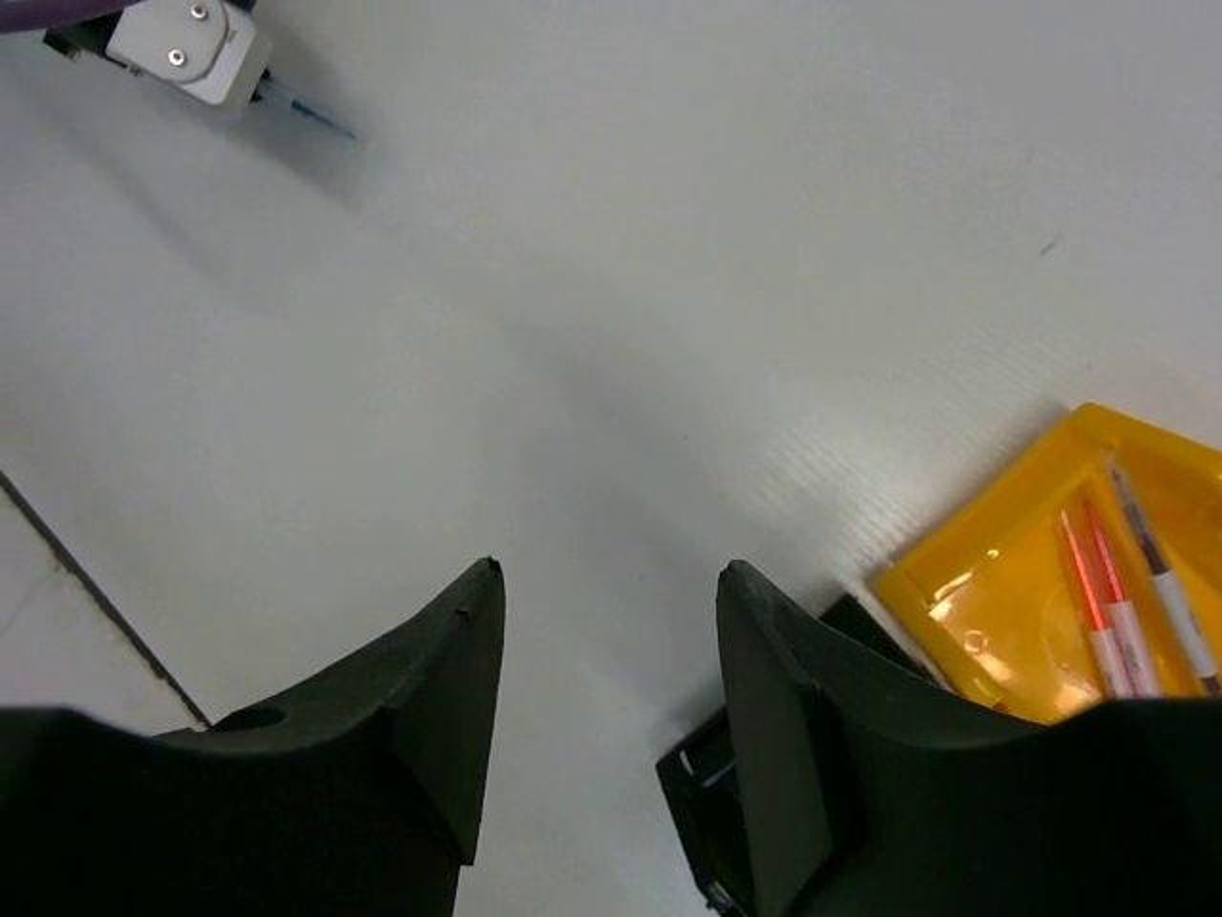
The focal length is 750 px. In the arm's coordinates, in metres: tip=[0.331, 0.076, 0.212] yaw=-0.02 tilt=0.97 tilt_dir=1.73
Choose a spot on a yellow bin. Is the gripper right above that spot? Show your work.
Yellow bin: at (984, 612)
Where the gripper would land: (731, 551)
Offset right in the picture ~ 0.115 m
Offset up in the picture ~ -0.027 m
Picture right, in the arm's axes = (cos(yaw), sin(yaw)) = (cos(-0.02), sin(-0.02)) = (1.000, -0.020)
Picture up, in the arm's axes = (-sin(yaw), cos(yaw)) = (0.020, 1.000)
Move = offset right * picture right + offset up * picture up = 0.115 * (1.000, -0.020) + (-0.027) * (0.020, 1.000) = (0.114, -0.029) m
Goal = tip + move = (0.331, 0.076) + (0.114, -0.029) = (0.445, 0.047) m
Distance to move = sqrt(0.114**2 + (-0.029)**2) = 0.118 m
Lined up (within 0.02 m)? 0.118 >= 0.02, so no
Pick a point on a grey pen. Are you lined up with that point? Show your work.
Grey pen: at (1180, 623)
Where the gripper would land: (731, 551)
Offset right in the picture ~ 0.188 m
Offset up in the picture ~ -0.029 m
Picture right, in the arm's axes = (cos(yaw), sin(yaw)) = (cos(-0.02), sin(-0.02)) = (1.000, -0.020)
Picture up, in the arm's axes = (-sin(yaw), cos(yaw)) = (0.020, 1.000)
Move = offset right * picture right + offset up * picture up = 0.188 * (1.000, -0.020) + (-0.029) * (0.020, 1.000) = (0.187, -0.033) m
Goal = tip + move = (0.331, 0.076) + (0.187, -0.033) = (0.518, 0.043) m
Distance to move = sqrt(0.187**2 + (-0.033)**2) = 0.190 m
Lined up (within 0.02 m)? 0.190 >= 0.02, so no
